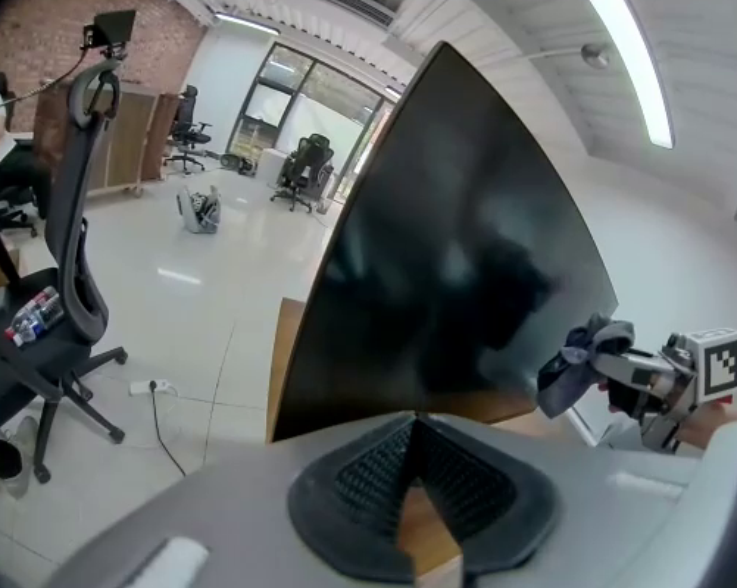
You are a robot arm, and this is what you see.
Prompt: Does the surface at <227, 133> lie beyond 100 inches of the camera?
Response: Yep

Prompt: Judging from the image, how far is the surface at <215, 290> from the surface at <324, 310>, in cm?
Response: Approximately 156.9 centimetres

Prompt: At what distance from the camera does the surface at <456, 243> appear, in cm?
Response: Approximately 13.7 centimetres

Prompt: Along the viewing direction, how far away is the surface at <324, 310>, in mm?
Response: Approximately 135 millimetres

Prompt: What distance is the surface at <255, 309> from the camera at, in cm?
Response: Approximately 140.0 centimetres

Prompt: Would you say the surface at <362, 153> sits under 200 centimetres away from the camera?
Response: Nope

